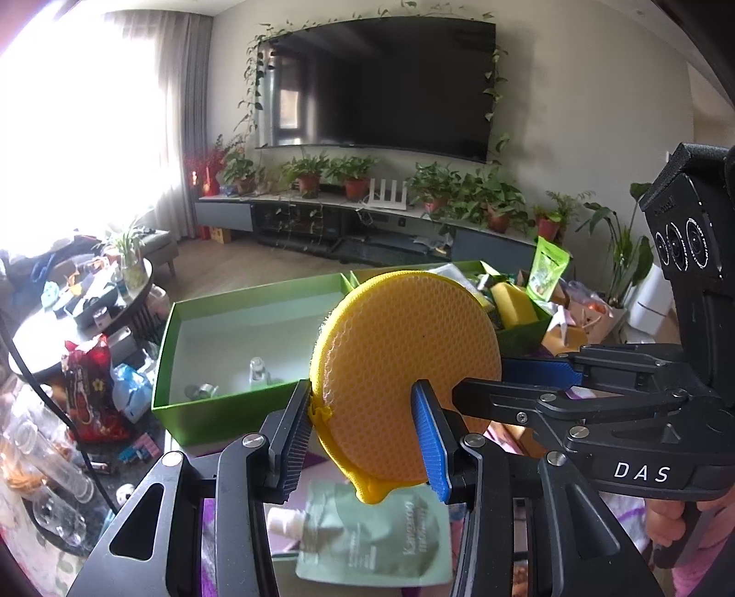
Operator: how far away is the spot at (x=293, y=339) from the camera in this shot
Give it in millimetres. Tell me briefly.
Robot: 397 mm or so.
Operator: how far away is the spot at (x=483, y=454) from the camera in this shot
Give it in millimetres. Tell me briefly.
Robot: 69 mm or so.
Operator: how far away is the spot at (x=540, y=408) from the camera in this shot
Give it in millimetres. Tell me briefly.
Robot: 90 mm or so.
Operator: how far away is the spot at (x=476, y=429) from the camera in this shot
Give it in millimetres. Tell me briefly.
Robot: 132 mm or so.
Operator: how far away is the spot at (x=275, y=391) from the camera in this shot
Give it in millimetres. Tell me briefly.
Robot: 252 mm or so.
